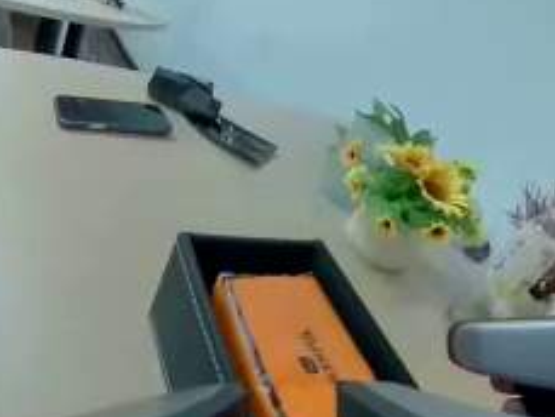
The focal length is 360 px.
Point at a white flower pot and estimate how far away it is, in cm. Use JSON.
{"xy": [386, 255], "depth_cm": 49.9}
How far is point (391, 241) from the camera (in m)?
0.482
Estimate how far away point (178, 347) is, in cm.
22.4
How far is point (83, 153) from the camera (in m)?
0.400
